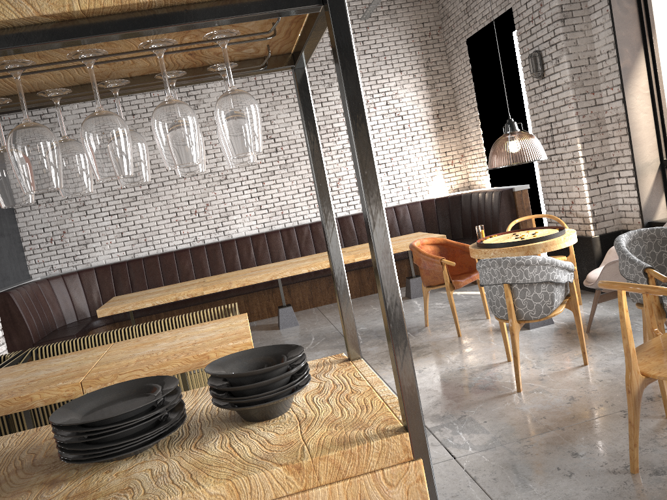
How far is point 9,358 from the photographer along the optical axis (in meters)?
4.69

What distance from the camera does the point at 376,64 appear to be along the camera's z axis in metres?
9.05

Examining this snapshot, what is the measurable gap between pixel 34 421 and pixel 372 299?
177 inches

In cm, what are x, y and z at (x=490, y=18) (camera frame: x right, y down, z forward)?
(209, -293, 769)

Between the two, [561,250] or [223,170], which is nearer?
[561,250]

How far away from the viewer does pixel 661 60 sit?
17.7ft

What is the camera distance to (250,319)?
25.9ft

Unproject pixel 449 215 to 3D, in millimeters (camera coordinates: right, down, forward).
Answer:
(1727, -344, 8627)

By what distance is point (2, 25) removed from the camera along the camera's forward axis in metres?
1.05

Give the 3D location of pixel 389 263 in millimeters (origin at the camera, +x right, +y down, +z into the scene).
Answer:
(114, 53, 1178)

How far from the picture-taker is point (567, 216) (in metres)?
6.26

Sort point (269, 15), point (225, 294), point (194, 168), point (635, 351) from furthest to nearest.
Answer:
point (225, 294), point (635, 351), point (194, 168), point (269, 15)

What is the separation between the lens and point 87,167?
4.87 feet

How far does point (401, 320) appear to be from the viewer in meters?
1.19

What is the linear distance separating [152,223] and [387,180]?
3672 millimetres

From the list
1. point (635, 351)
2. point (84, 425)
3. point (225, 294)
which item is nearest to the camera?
point (84, 425)

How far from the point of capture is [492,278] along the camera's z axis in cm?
392

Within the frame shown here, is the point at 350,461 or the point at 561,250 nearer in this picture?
the point at 350,461

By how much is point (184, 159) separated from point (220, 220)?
25.0 feet

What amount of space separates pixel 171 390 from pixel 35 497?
349 millimetres

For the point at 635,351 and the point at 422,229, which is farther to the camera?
the point at 422,229

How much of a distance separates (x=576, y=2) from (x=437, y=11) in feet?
12.3

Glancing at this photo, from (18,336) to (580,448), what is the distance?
5968mm
